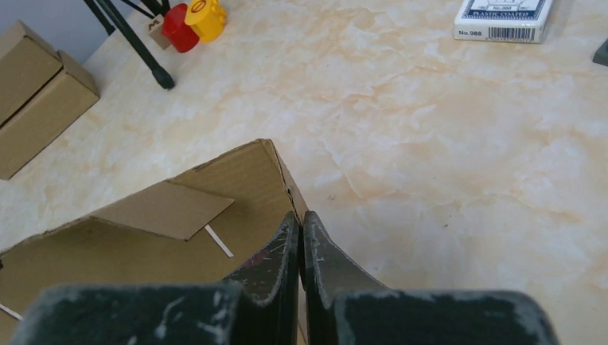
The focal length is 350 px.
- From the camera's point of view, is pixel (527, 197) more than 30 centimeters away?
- no
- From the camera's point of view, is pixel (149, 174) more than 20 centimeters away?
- yes
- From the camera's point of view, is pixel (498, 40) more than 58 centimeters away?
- no
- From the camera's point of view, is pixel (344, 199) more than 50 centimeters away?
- no
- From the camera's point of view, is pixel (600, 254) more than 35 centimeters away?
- no
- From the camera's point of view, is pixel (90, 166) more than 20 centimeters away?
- yes
